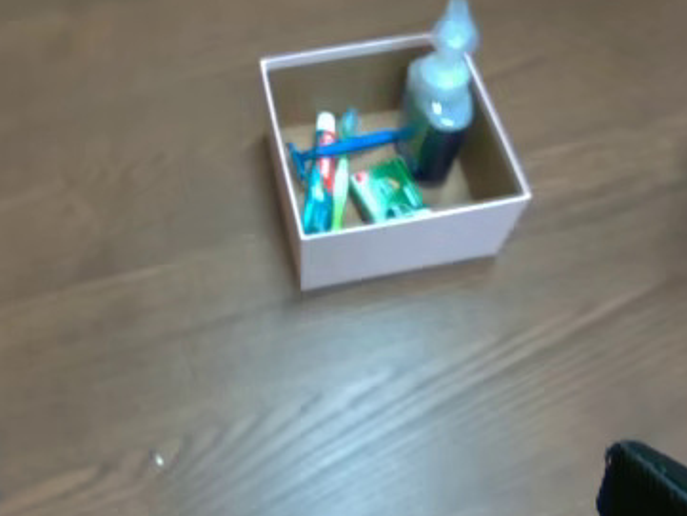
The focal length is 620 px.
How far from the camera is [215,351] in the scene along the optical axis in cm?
52.5

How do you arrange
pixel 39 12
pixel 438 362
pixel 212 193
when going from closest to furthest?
1. pixel 438 362
2. pixel 212 193
3. pixel 39 12

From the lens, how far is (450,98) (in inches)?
20.15

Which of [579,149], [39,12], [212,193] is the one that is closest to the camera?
[212,193]

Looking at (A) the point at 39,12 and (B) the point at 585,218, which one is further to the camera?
(A) the point at 39,12

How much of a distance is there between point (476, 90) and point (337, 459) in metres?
0.331

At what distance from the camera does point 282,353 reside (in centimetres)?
52.8

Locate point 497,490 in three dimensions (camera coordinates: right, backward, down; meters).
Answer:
(0.119, -0.491, 0.180)

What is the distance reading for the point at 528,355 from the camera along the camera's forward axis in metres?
0.542

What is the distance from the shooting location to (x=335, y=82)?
0.585m

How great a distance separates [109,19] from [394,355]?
1.627 feet

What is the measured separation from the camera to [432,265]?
0.563 meters

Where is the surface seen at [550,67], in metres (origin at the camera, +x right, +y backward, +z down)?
(0.228, -0.689, -0.210)

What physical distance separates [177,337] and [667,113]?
21.72 inches

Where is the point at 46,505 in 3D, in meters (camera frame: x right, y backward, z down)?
(-0.228, -0.462, 0.190)

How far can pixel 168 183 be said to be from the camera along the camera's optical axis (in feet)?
1.951

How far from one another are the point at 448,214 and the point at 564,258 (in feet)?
0.560

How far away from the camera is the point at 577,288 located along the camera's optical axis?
22.54 inches

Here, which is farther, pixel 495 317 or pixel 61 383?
pixel 495 317

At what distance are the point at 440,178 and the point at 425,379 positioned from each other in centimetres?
19.2

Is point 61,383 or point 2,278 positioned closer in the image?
point 61,383

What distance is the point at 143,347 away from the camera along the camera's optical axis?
1.710 feet

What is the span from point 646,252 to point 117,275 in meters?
0.490
